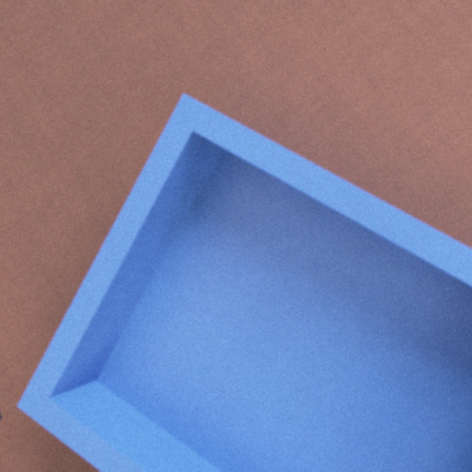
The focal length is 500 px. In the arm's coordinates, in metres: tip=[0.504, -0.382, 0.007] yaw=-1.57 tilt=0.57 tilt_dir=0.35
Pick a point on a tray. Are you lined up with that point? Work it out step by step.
Tray: pixel (299, 327)
Going straight down, the gripper lands at: (299, 361)
Offset right in the picture ≈ 0.000 m
Offset up in the picture ≈ 0.010 m
Picture right, in the arm's axes = (cos(yaw), sin(yaw)) = (cos(-1.57), sin(-1.57)) = (0.001, -1.000)
Picture up, in the arm's axes = (-sin(yaw), cos(yaw)) = (1.000, 0.001)
Move = offset right · picture right + offset up · picture up = 0.000 · (0.001, -1.000) + 0.010 · (1.000, 0.001) = (0.010, 0.000) m
New position = tip + move = (0.504, -0.382) + (0.010, 0.000) = (0.514, -0.382) m
Distance to move = √(0.010² + 0.000²) = 0.010 m
Lined up (within 0.02 m)? 0.010 < 0.02, so yes
